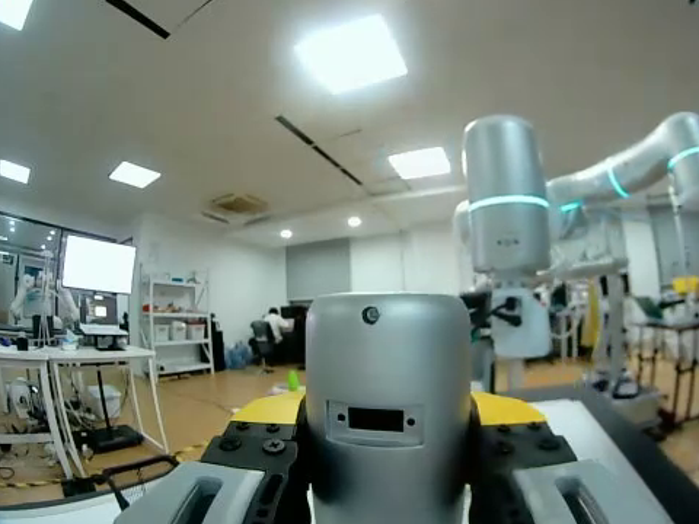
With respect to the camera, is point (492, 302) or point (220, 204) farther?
point (220, 204)

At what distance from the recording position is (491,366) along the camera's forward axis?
299 millimetres

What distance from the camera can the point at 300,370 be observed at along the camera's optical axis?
15.949 feet

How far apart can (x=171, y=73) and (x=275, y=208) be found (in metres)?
2.984

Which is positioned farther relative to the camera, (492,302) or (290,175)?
(290,175)

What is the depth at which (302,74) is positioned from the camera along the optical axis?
1.963 metres

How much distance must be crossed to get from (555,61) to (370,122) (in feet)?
5.542

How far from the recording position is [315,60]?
1703 millimetres

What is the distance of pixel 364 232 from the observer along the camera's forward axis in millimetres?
5393

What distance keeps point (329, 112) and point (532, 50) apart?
5.618ft

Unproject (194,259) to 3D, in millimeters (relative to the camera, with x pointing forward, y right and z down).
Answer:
(4843, -2681, -37)

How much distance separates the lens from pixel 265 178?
11.796 feet

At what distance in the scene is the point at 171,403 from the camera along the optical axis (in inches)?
105.13

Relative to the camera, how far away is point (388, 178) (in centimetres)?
375.8

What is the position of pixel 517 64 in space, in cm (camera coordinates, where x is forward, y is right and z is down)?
(167.9, 117.5, -147.6)

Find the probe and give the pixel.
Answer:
(388, 441)

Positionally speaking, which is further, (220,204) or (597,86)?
(220,204)

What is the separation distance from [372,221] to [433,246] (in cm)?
108.6
